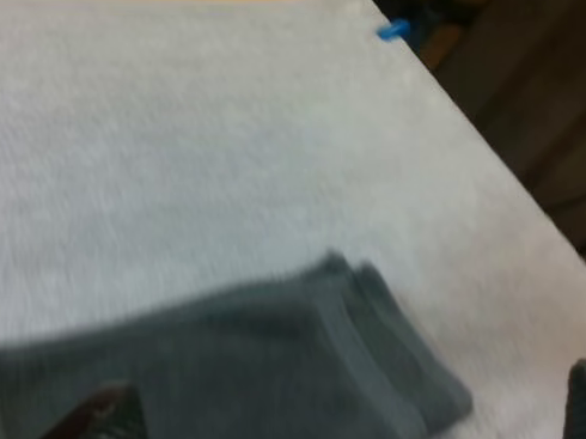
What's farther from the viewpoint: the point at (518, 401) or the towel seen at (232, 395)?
The point at (518, 401).

